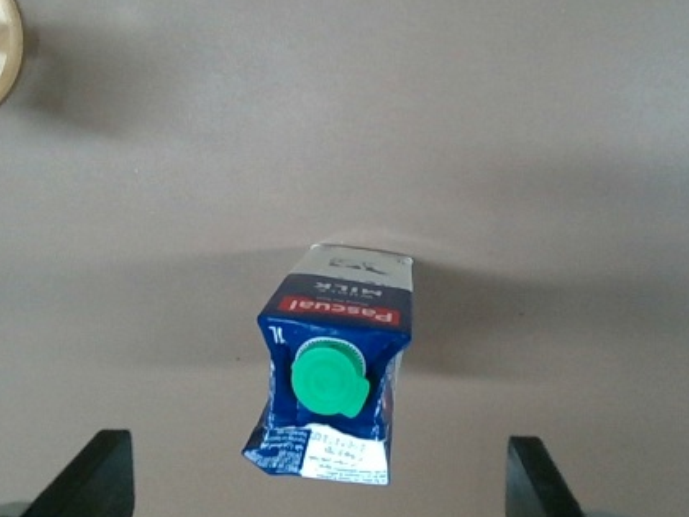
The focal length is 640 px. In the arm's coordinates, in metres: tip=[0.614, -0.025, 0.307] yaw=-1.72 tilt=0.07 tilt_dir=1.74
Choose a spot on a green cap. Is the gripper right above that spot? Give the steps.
Green cap: at (328, 379)
Spot straight below the gripper: (356, 338)
Offset right in the picture ≈ -0.012 m
Offset up in the picture ≈ -0.016 m
Picture right, in the arm's axes = (cos(yaw), sin(yaw)) = (cos(-1.72), sin(-1.72)) = (-0.149, -0.989)
Picture up, in the arm's axes = (-sin(yaw), cos(yaw)) = (0.989, -0.149)
Move = offset right × picture right + offset up × picture up = -0.012 × (-0.149, -0.989) + (-0.016) × (0.989, -0.149) = (-0.014, 0.014) m
Target = tip + move = (0.614, -0.025) + (-0.014, 0.014) = (0.600, -0.011) m
Distance to move = √((-0.014)² + 0.014²) = 0.01980 m
Lined up (within 0.02 m)? 0.01980 < 0.02, so yes
